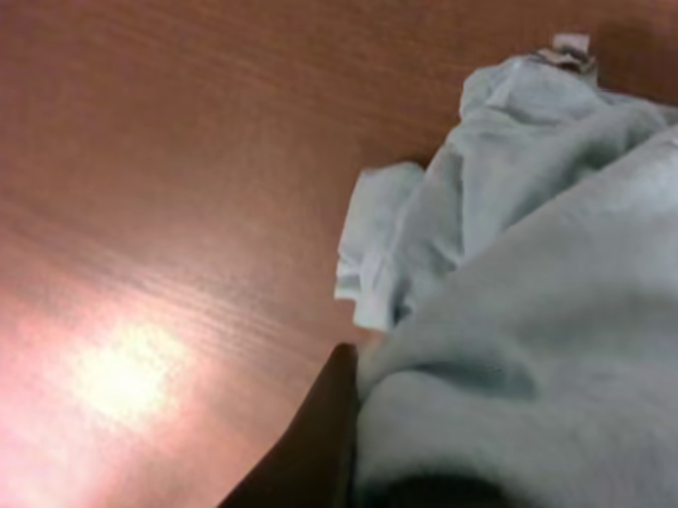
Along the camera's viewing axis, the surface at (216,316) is 32.6 cm out.
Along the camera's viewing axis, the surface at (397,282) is 23.5 cm out.
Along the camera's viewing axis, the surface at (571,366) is 14.5 cm out.
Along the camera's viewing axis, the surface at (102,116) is 34.6 cm out.
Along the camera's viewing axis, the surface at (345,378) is 8.1 cm out.
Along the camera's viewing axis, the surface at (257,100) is 29.4 cm out.
